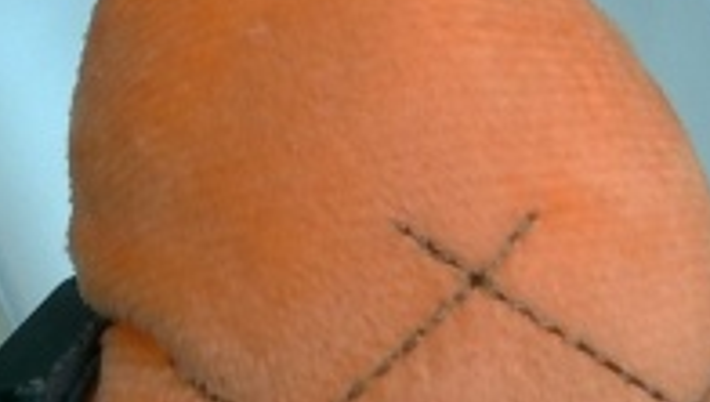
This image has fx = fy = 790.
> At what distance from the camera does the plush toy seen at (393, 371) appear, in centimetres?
The plush toy seen at (393, 371) appears at a camera distance of 5.8 centimetres.
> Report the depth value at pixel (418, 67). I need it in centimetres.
From the viewpoint of this photo, pixel (418, 67) is 6.1 centimetres away.
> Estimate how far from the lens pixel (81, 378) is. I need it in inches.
In camera coordinates, pixel (81, 378) has a depth of 2.8 inches.
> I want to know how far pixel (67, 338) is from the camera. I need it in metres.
From where the picture was taken, pixel (67, 338) is about 0.073 metres away.
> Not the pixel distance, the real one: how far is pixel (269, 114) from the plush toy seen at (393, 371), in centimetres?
Between pixel (269, 114) and the plush toy seen at (393, 371), the distance is 2.2 centimetres.
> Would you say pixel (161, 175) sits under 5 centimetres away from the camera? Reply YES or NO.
NO
